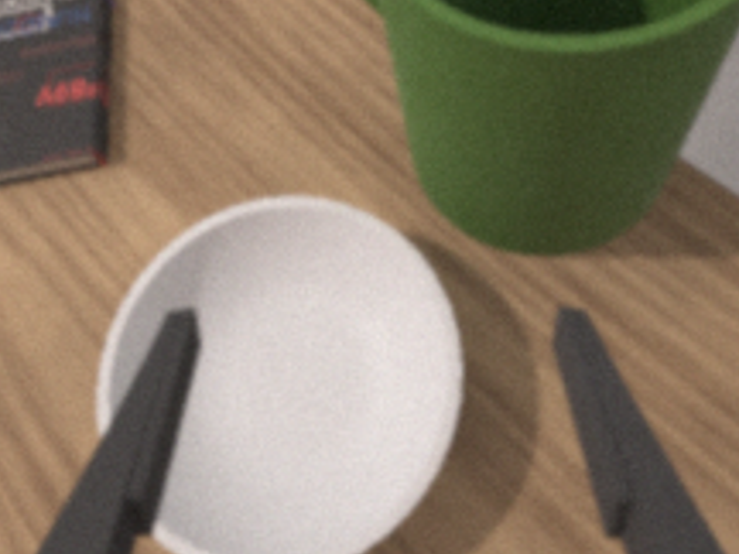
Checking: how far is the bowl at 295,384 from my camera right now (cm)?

~22.1cm

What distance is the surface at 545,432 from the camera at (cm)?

~21.2cm

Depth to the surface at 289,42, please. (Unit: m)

~0.263m

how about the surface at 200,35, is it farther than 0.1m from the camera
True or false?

true

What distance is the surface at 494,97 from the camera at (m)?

~0.147m

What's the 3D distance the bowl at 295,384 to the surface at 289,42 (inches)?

~4.8in

